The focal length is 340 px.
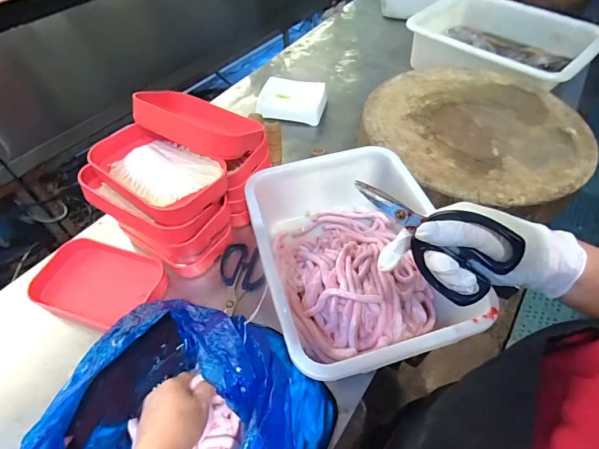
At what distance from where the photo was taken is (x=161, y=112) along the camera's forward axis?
480 millimetres

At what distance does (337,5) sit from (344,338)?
2015 mm

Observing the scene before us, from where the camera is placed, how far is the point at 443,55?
2.699 feet

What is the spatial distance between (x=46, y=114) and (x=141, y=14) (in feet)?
1.806

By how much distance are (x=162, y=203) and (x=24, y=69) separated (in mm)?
1201

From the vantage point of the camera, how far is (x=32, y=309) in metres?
0.522

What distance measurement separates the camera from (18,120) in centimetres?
126.5

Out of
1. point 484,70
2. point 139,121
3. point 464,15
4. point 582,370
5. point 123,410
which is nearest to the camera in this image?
point 582,370

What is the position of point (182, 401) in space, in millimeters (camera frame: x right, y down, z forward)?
(-119, 181, 347)

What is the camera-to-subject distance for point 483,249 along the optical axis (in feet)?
1.039

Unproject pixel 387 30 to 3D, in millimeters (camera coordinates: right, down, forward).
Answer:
(308, -676, 1186)

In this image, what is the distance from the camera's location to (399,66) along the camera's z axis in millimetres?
1004

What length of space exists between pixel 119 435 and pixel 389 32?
131.8 centimetres

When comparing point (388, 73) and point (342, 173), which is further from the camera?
point (388, 73)

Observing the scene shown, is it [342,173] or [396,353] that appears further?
[342,173]

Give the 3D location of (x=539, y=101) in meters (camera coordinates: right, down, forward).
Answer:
(0.483, -0.248, 0.684)

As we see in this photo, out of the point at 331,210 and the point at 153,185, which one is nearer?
the point at 153,185

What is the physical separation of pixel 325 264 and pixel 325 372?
0.146 m

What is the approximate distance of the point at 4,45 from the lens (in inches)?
43.74

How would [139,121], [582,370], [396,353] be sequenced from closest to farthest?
[582,370] → [396,353] → [139,121]

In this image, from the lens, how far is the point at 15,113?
1245 millimetres

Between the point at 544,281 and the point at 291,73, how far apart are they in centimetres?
80.9

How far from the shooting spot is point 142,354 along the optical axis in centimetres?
48.5
